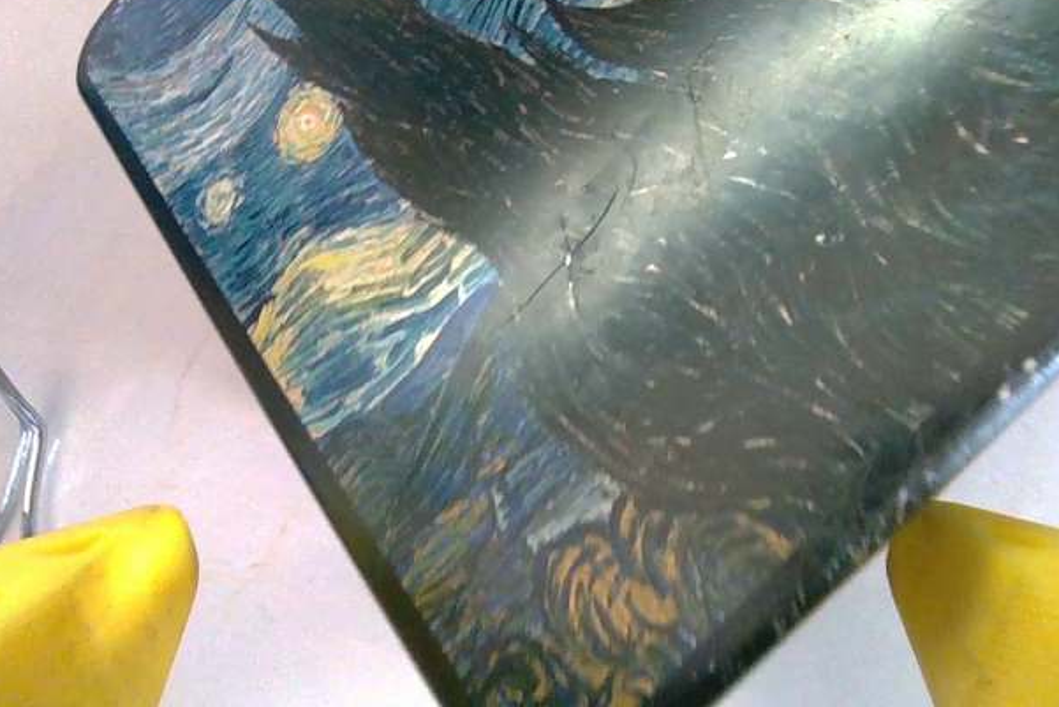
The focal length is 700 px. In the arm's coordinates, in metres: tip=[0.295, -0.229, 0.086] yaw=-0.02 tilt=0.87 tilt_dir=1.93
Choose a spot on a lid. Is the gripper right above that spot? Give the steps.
Lid: at (668, 249)
Going straight down, the gripper lands at: (539, 540)
Gap right in the picture ~ 0.024 m
Gap up in the picture ~ 0.033 m
Picture right, in the arm's axes = (cos(yaw), sin(yaw)) = (cos(-0.02), sin(-0.02)) = (1.000, -0.020)
Picture up, in the arm's axes = (-sin(yaw), cos(yaw)) = (0.020, 1.000)
Move = gap right * picture right + gap up * picture up = 0.024 * (1.000, -0.020) + 0.033 * (0.020, 1.000) = (0.025, 0.033) m
New position = tip + move = (0.295, -0.229) + (0.025, 0.033) = (0.320, -0.196) m
Length of the move = sqrt(0.025**2 + 0.033**2) = 0.041 m
Lined up (within 0.02 m)? 0.041 >= 0.02, so no
